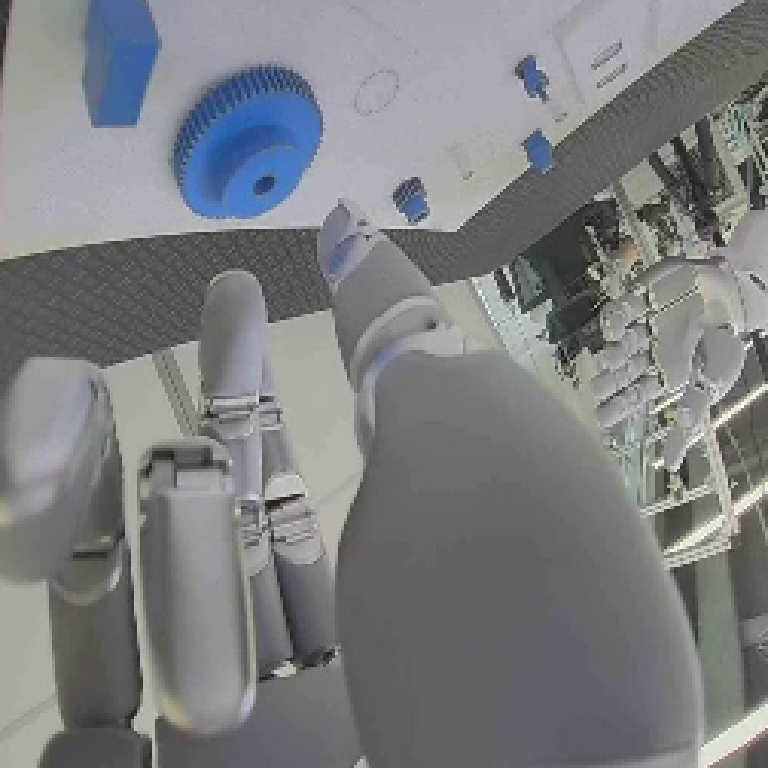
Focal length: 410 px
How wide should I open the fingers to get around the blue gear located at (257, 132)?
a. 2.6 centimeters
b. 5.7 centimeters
b
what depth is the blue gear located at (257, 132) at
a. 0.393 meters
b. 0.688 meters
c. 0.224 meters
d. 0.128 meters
d
